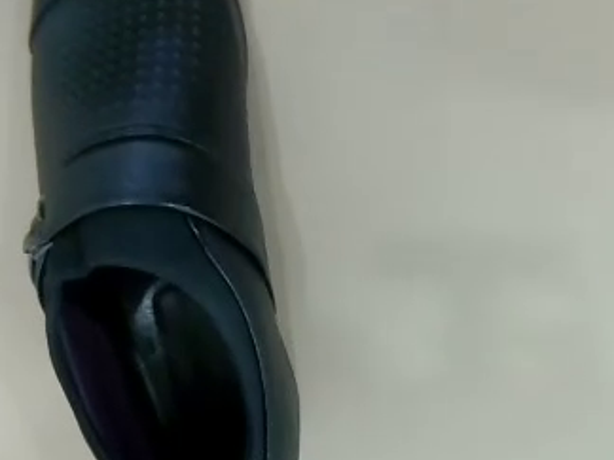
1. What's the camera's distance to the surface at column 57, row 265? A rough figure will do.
Its depth is about 0.20 m.
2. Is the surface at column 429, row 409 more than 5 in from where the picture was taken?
Yep.
